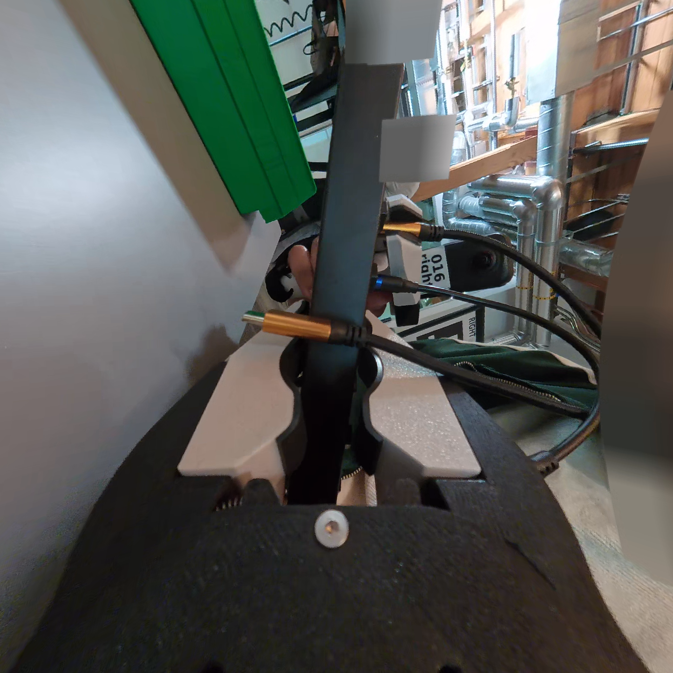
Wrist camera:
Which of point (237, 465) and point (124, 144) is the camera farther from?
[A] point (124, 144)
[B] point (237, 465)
A
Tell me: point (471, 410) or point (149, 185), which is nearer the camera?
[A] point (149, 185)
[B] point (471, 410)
B
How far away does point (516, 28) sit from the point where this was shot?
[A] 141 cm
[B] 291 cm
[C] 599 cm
B
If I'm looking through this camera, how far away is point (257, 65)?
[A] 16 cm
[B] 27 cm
B
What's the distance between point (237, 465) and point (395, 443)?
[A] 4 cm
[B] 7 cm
A
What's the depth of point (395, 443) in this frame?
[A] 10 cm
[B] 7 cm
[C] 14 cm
B
